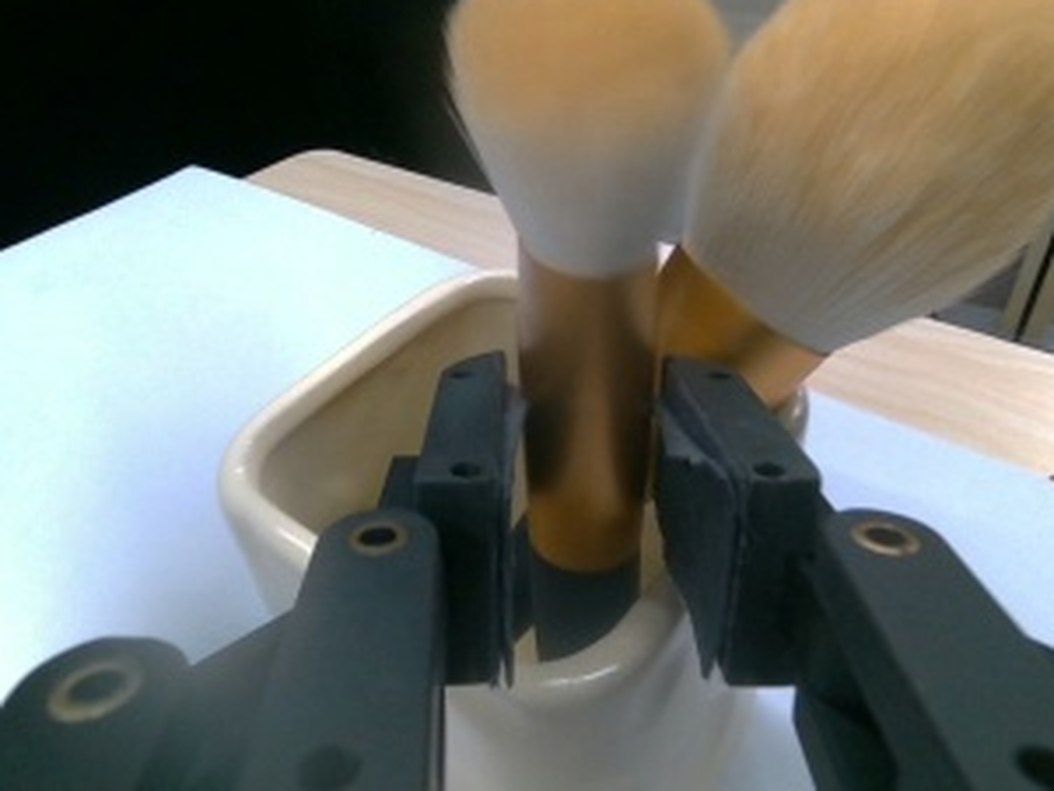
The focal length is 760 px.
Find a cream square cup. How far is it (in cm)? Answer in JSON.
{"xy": [607, 719], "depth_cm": 8.2}
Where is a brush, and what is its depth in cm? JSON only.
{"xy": [912, 103], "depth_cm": 8.7}
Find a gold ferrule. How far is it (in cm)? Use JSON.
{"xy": [583, 313], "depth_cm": 8.8}
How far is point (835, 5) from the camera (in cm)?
9.5
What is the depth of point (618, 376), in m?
0.091
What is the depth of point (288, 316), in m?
0.362
